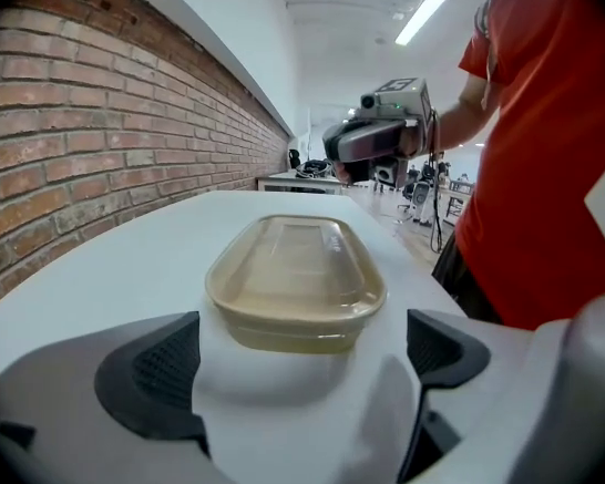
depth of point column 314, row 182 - 1.4 meters
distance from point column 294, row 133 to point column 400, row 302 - 3.1 meters
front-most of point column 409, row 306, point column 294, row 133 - point column 409, row 306
